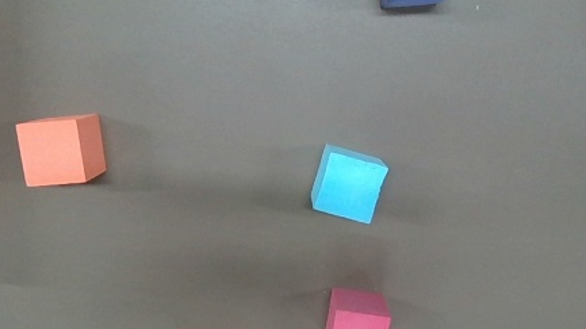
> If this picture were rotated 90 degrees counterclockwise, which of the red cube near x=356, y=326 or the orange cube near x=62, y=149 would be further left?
The orange cube
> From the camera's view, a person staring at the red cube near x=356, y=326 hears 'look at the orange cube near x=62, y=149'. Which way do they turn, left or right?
Left
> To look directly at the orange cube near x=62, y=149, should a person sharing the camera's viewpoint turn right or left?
Left
